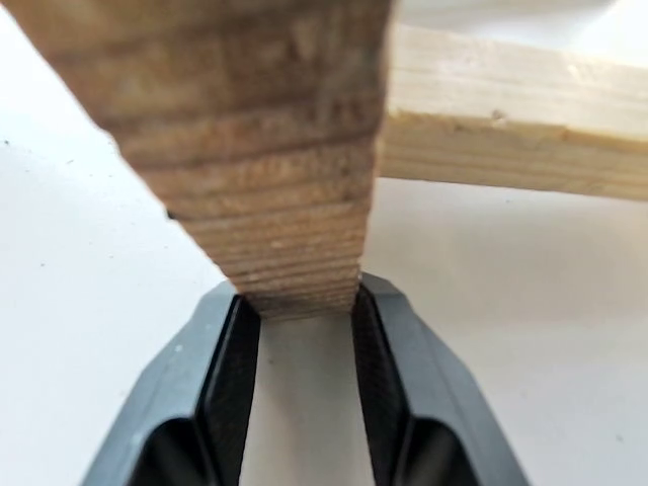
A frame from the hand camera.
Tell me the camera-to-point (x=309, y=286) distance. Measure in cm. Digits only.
7.1
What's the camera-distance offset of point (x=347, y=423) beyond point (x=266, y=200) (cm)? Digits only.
3.4
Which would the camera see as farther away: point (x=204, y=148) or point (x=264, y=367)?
point (x=264, y=367)
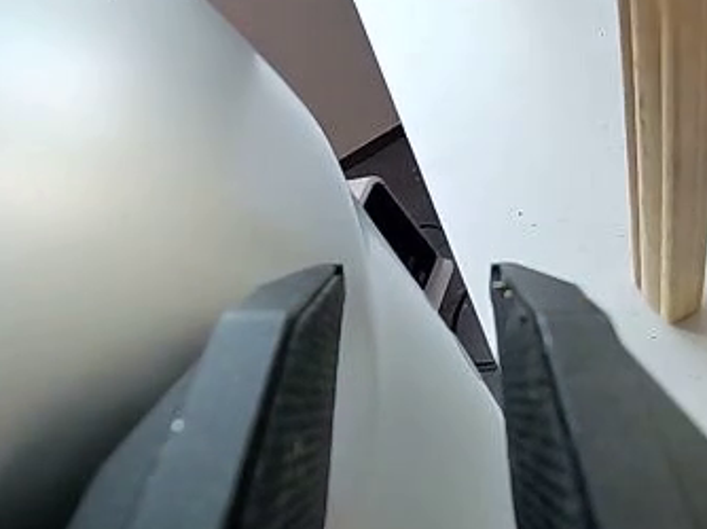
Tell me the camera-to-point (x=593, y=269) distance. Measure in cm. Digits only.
34.8
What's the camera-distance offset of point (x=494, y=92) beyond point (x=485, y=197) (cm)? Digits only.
7.0
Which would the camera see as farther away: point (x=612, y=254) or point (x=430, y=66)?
point (x=430, y=66)
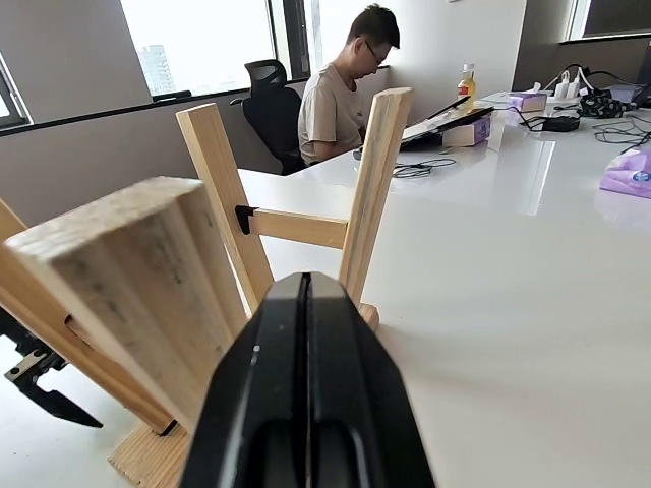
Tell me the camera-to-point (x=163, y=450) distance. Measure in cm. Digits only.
22.3
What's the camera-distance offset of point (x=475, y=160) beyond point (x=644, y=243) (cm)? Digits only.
36.0
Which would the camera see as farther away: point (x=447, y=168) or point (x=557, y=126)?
point (x=557, y=126)
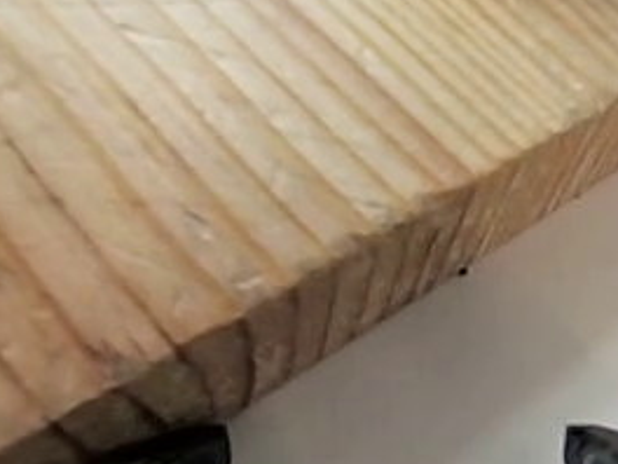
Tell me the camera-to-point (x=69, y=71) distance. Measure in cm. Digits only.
11.0
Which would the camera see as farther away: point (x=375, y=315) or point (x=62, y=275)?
point (x=375, y=315)
